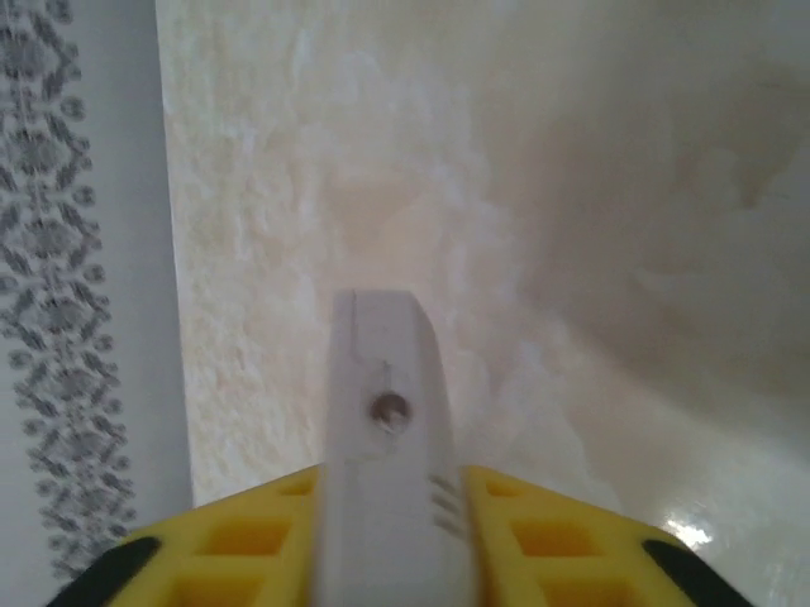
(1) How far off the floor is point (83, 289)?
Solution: 2 inches
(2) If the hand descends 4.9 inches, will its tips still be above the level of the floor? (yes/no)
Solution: No
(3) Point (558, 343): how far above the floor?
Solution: 0 inches
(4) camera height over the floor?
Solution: 4 inches
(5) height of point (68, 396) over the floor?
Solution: 3 inches
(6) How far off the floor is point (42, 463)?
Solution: 4 inches
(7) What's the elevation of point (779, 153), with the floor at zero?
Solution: 0 inches
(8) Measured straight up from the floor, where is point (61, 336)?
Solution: 3 inches
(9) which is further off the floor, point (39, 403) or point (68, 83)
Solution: Point (39, 403)
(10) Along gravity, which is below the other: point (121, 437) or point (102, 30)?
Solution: Point (102, 30)
